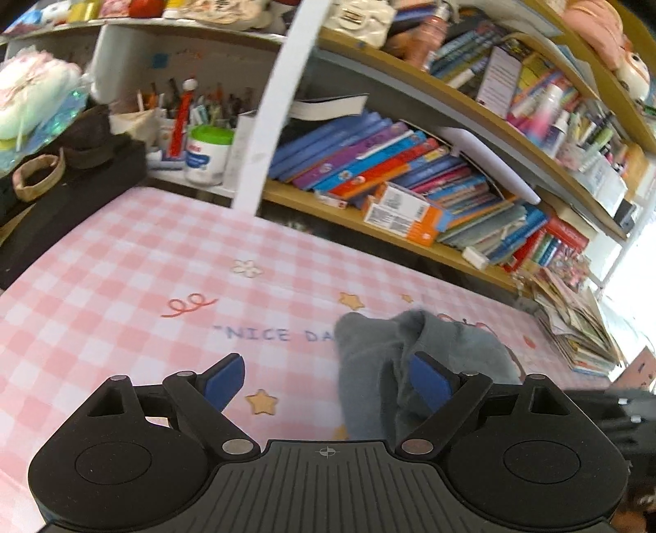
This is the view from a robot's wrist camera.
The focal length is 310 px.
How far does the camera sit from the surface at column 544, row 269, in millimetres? 632
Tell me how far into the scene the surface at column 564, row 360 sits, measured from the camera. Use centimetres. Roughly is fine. 51
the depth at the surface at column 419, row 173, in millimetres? 539
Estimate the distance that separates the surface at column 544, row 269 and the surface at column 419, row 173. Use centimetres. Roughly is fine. 42
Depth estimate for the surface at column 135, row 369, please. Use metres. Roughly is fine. 0.20
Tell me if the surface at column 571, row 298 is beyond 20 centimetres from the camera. yep
